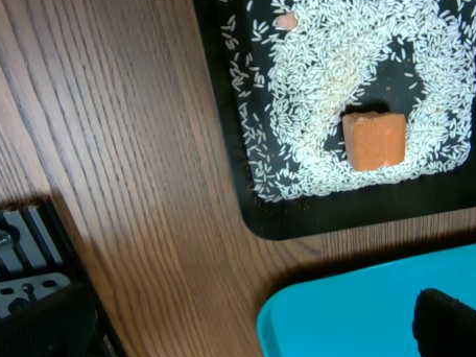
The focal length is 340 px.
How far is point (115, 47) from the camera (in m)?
0.219
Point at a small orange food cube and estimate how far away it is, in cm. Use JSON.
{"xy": [375, 132], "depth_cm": 22.2}
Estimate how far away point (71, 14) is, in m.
0.210
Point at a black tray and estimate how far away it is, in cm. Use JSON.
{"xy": [466, 187], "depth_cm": 26.3}
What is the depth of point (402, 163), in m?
0.256
